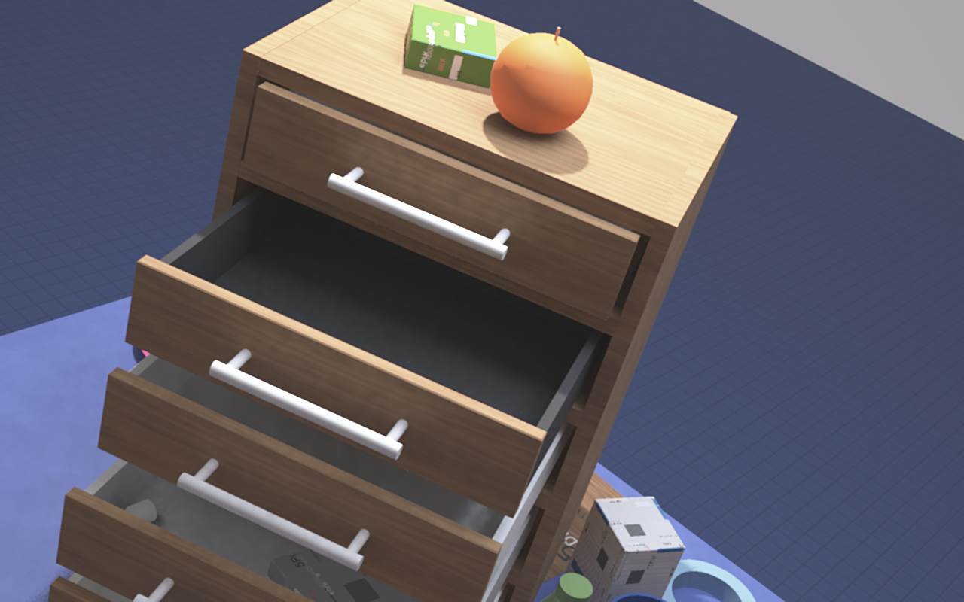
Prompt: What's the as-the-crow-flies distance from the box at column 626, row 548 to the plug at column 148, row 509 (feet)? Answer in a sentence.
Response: From the box at column 626, row 548 to the plug at column 148, row 509 it is 1.4 feet.

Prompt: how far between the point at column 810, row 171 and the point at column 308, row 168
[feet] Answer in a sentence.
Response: Between the point at column 810, row 171 and the point at column 308, row 168, the distance is 13.0 feet.

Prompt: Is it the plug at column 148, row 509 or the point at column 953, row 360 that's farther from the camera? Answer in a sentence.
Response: Of the pair the plug at column 148, row 509 and the point at column 953, row 360, the one farther out is the point at column 953, row 360.

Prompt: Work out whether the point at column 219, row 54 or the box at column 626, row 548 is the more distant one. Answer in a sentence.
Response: Of the point at column 219, row 54 and the box at column 626, row 548, the one with the larger depth is the point at column 219, row 54.

